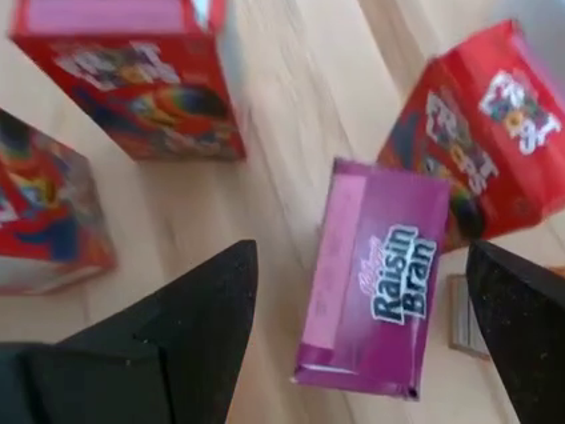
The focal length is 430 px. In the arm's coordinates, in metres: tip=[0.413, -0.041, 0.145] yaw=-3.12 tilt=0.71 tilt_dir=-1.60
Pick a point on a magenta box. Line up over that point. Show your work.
Magenta box: pixel (363, 344)
Where the gripper would land: (358, 270)
Offset right in the picture ≈ 0.001 m
Offset up in the picture ≈ -0.021 m
Picture right, in the arm's axes = (cos(yaw), sin(yaw)) = (cos(-3.12), sin(-3.12)) = (-1.000, -0.022)
Picture up, in the arm's axes = (-sin(yaw), cos(yaw)) = (0.022, -1.000)
Move = offset right × picture right + offset up × picture up = 0.001 × (-1.000, -0.022) + (-0.021) × (0.022, -1.000) = (-0.001, 0.021) m
Goal = tip + move = (0.413, -0.041) + (-0.001, 0.021) = (0.412, -0.020) m
Length of the move = √((-0.001)² + 0.021²) = 0.021 m
Lined up already (within 0.02 m)? 0.021 ≥ 0.02, so no
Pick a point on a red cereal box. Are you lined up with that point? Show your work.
Red cereal box: pixel (489, 132)
Where the gripper would land: (358, 270)
Offset right in the picture ≈ 0.050 m
Offset up in the picture ≈ 0.051 m
Picture right, in the arm's axes = (cos(yaw), sin(yaw)) = (cos(-3.12), sin(-3.12)) = (-1.000, -0.022)
Picture up, in the arm's axes = (-sin(yaw), cos(yaw)) = (0.022, -1.000)
Move = offset right × picture right + offset up × picture up = 0.050 × (-1.000, -0.022) + 0.051 × (0.022, -1.000) = (-0.049, -0.052) m
Goal = tip + move = (0.413, -0.041) + (-0.049, -0.052) = (0.364, -0.093) m
Length of the move = √((-0.049)² + (-0.052)²) = 0.071 m
Lined up (within 0.02 m)? 0.071 ≥ 0.02, so no
